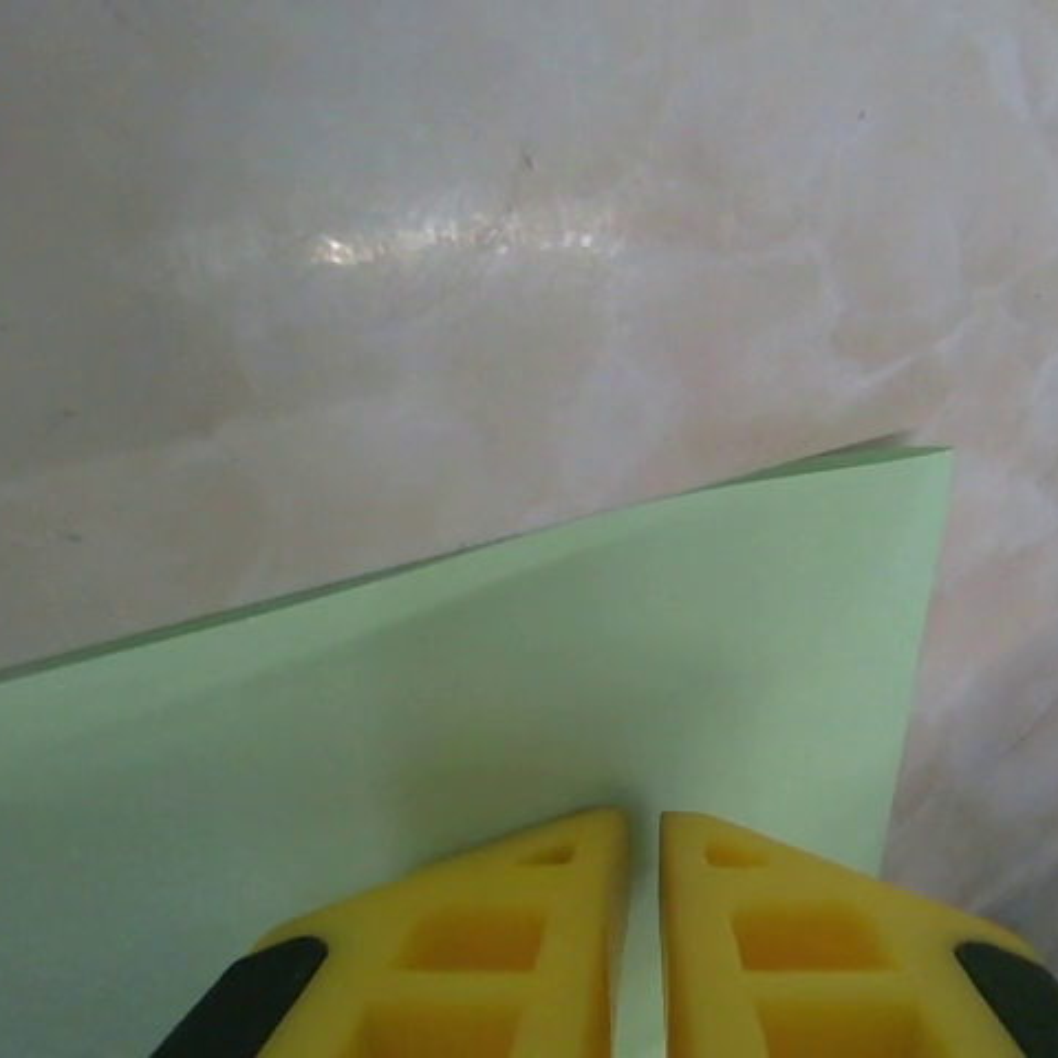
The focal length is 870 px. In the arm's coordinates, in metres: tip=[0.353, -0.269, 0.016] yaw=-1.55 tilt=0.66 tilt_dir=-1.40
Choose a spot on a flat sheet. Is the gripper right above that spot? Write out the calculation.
Flat sheet: at (602, 662)
Spot straight below the gripper: (632, 846)
Offset right in the image ≈ -0.004 m
Offset up in the image ≈ 0.025 m
Image right, in the arm's axes = (cos(yaw), sin(yaw)) = (cos(-1.55), sin(-1.55)) = (0.021, -1.000)
Image up, in the arm's axes = (-sin(yaw), cos(yaw)) = (1.000, 0.021)
Move = offset right × image right + offset up × image up = -0.004 × (0.021, -1.000) + 0.025 × (1.000, 0.021) = (0.025, 0.005) m
New position = tip + move = (0.353, -0.269) + (0.025, 0.005) = (0.378, -0.264) m
Distance to move = √(0.025² + 0.005²) = 0.025 m
Lined up (within 0.02 m)? 0.025 ≥ 0.02, so no
